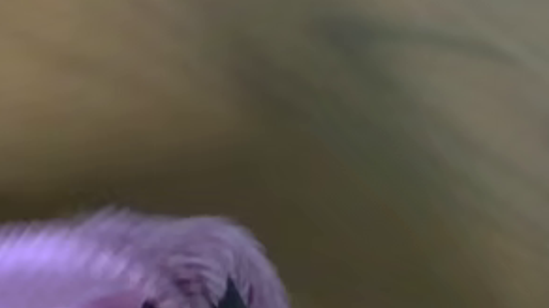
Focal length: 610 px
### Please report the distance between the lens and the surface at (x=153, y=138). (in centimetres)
The camera is 23.3 cm from the surface at (x=153, y=138).

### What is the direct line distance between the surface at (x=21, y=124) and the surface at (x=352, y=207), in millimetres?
Approximately 140 mm.

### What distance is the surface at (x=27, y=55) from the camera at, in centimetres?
Around 21.7 cm.

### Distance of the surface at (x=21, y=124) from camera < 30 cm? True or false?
true

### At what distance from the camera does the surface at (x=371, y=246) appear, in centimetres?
Around 26.8 cm.

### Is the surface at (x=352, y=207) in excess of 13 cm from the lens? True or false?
true

